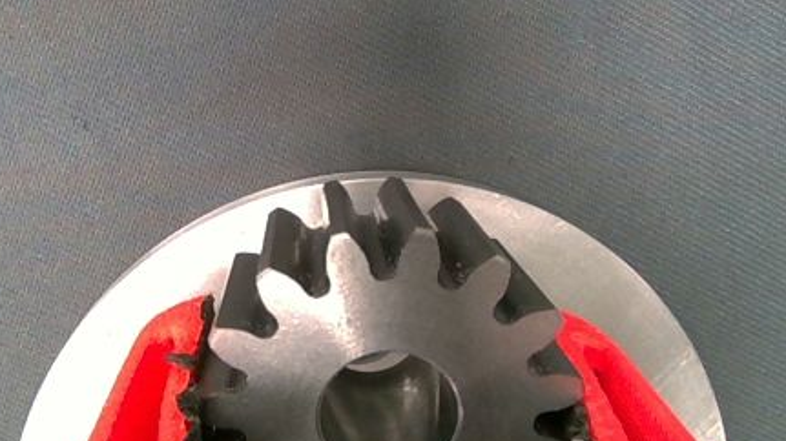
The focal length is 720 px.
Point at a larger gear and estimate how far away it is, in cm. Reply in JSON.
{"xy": [387, 370], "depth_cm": 8.7}
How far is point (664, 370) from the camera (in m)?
0.143
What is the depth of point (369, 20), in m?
0.132
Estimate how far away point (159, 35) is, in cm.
13.0
